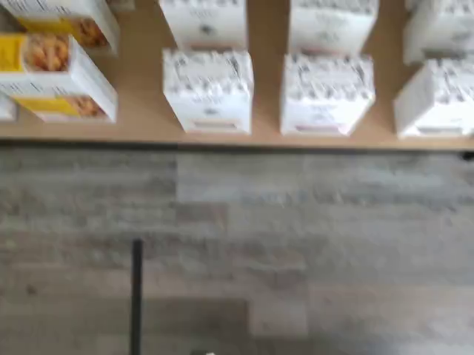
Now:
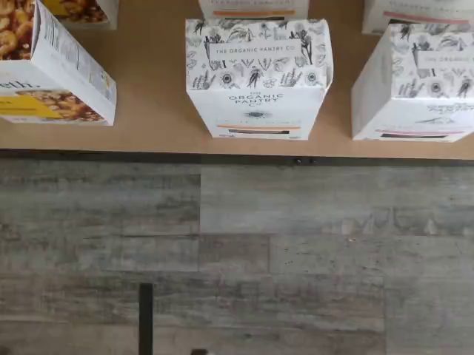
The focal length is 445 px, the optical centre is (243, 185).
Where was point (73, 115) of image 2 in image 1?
[88, 113]
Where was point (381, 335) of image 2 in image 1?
[304, 273]
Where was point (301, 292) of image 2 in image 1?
[248, 244]
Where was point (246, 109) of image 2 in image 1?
[203, 107]
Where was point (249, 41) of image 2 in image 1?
[202, 63]
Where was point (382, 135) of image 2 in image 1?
[297, 129]
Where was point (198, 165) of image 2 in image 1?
[175, 152]
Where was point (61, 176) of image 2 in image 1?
[75, 161]
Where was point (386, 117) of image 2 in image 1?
[292, 115]
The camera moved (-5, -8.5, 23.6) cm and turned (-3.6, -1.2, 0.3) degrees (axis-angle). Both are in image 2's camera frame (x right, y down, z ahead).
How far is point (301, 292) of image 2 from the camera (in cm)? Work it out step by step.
Same point in image 1: (248, 244)
Lens distortion: small
With the camera's turn undone = (248, 244) rotated by (3.6, 1.2, -0.3) degrees = (258, 216)
Parallax in y = 216 - 292 = -76 px
Pixels from centre = 216 - 185 = 31 px
Depth = (focal length * move down - pixels from centre * move ahead) / parallax = (445 * (-8.5) - 31 * 23.6) / (-76) = (-3782.5 - 731.6) / (-76) = -4514.1 / (-76) = 59.4 cm
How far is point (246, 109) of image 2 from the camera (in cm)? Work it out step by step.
Same point in image 1: (203, 107)
Lens distortion: small
With the camera's turn undone = (203, 107) rotated by (3.6, 1.2, -0.3) degrees = (211, 78)
Parallax in x = 211 - 246 = -35 px
Pixels from centre = 211 - 243 = -32 px
Depth = (focal length * move right - pixels from centre * move ahead) / parallax = (445 * (-5) - (-32) * 23.6) / (-35) = (-2225 - (-755.2)) / (-35) = -1469.8 / (-35) = 42.0 cm
